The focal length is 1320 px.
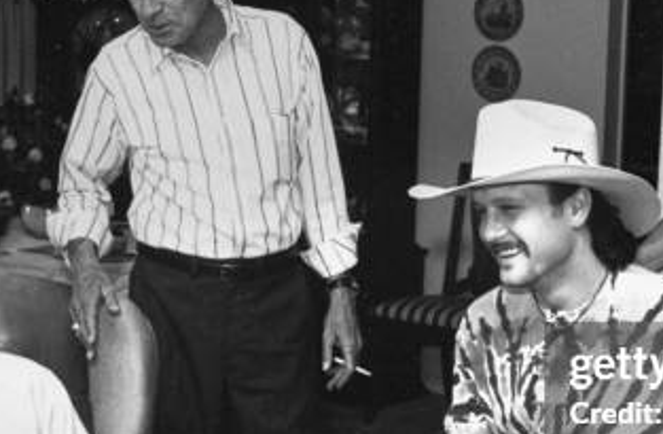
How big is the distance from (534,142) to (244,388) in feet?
2.92

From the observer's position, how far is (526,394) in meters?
2.07

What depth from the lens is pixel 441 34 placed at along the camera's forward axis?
6134 millimetres

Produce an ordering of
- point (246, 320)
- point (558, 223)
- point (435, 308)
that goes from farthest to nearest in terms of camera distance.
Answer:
1. point (435, 308)
2. point (246, 320)
3. point (558, 223)

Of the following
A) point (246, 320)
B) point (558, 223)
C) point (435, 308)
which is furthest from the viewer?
point (435, 308)

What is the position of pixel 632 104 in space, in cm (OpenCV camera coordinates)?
(132, -49, 575)

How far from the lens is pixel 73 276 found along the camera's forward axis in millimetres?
2437

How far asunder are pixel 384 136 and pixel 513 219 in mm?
3995

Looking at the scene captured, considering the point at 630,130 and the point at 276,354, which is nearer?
the point at 276,354

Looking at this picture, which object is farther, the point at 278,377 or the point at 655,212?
the point at 278,377

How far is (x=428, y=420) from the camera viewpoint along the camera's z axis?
5555 millimetres

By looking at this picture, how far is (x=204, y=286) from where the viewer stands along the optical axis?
8.42 feet

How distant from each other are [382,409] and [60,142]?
183 centimetres

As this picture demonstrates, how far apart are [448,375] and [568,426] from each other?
141 inches

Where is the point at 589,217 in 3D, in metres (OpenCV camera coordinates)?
(0.41, 0.00, 2.06)

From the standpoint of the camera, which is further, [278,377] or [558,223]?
[278,377]

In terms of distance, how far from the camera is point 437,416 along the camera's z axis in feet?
18.5

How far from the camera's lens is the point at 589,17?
5644 millimetres

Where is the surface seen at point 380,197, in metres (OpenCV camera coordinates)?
(0.22, -0.09, 5.96)

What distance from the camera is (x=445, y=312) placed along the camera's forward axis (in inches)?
206

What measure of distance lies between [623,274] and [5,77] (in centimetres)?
550

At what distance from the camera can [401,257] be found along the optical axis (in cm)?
602

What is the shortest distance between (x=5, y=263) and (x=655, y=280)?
2564 mm
